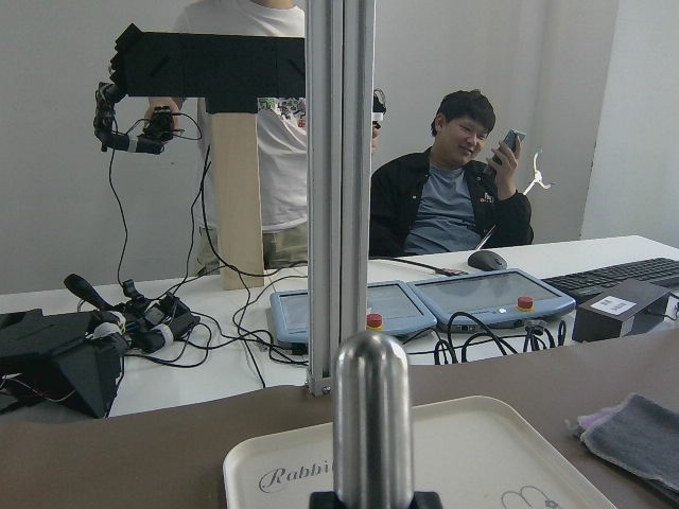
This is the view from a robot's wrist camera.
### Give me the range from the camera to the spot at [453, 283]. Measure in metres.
roughly 1.106 metres

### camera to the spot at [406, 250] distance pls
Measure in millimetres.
roughly 1675 millimetres

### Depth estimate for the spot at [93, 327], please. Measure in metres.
roughly 0.741 metres

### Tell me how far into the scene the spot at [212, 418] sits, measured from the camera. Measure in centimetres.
roughly 53.2 centimetres

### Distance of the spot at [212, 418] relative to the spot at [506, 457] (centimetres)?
roughly 30.4 centimetres

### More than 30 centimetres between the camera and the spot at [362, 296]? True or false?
true

